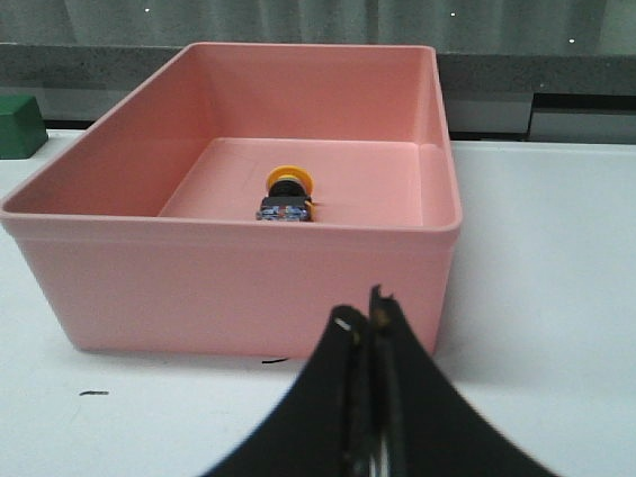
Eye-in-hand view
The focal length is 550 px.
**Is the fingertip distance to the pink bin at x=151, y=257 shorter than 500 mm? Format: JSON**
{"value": true}

